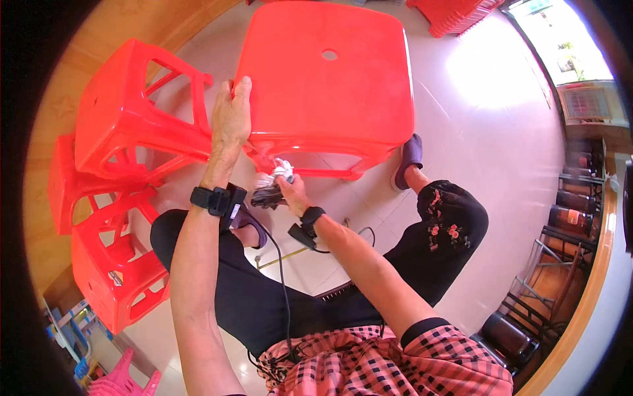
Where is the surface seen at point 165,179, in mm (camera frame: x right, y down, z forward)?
(-652, -108, 598)

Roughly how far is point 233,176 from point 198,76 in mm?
393

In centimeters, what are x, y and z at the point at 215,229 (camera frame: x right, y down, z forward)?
(-15.0, 2.9, 23.0)

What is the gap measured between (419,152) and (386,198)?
0.223m

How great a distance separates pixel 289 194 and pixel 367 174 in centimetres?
37.4

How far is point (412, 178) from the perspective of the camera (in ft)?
2.111

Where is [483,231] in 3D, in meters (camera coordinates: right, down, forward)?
(0.317, 0.051, 0.335)

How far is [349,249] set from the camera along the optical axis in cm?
35.4

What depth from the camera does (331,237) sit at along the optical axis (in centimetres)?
38.8

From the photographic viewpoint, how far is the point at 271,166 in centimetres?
52.1

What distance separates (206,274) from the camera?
0.203 metres

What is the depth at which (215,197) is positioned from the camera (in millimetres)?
221

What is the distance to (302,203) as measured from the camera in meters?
0.446

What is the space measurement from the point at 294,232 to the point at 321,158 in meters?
0.360

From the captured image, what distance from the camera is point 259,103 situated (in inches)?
9.73

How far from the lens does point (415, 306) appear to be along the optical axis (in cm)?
23.1

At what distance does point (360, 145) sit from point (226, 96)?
22.3cm
